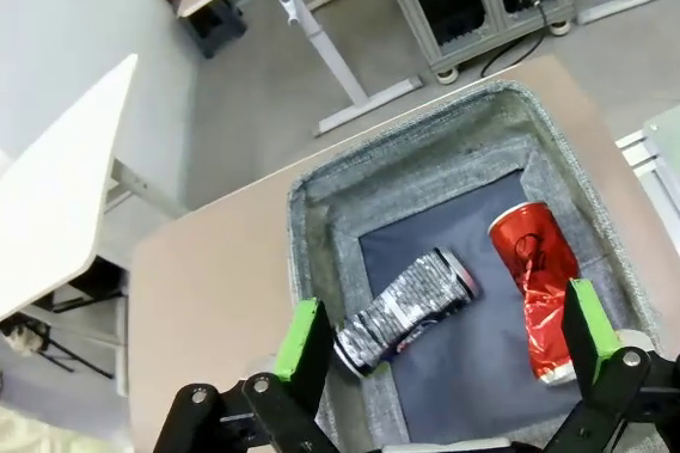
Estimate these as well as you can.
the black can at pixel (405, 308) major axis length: 12 centimeters
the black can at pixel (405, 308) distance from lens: 32 centimeters
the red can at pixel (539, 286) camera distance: 27 centimeters
